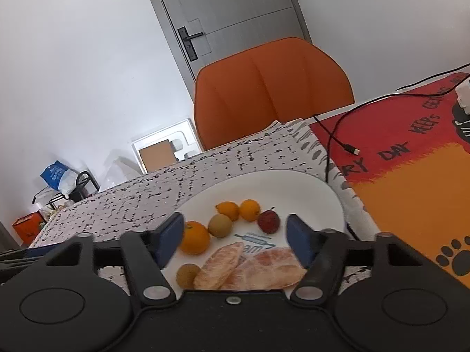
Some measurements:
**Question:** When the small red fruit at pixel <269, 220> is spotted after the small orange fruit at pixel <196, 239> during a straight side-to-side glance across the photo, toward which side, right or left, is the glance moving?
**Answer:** right

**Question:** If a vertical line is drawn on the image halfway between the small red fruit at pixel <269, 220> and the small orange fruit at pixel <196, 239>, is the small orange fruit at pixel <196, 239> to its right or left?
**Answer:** left

